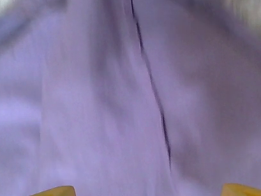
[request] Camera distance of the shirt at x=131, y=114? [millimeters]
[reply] 200
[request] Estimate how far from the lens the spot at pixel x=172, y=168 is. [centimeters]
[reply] 18.7
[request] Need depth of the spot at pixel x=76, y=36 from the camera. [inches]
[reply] 8.4
